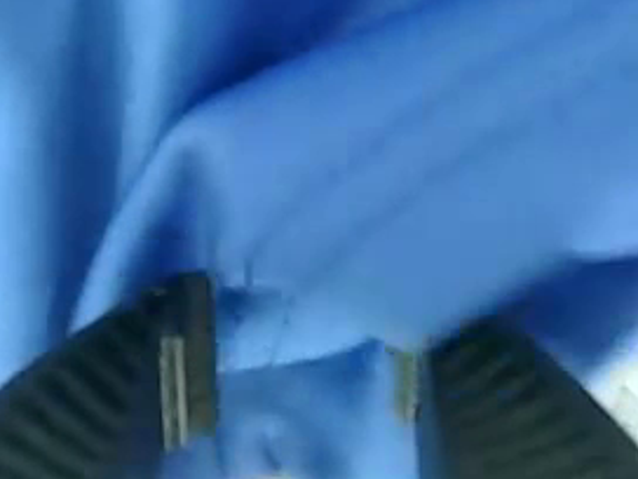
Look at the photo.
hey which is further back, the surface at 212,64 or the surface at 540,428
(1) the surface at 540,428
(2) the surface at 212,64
(2)
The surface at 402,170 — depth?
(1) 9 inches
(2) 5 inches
(2)
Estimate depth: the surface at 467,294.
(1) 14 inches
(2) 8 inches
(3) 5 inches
(3)
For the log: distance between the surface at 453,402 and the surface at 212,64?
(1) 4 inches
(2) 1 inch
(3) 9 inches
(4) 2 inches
(4)
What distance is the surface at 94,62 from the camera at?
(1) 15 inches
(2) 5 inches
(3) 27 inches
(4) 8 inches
(2)
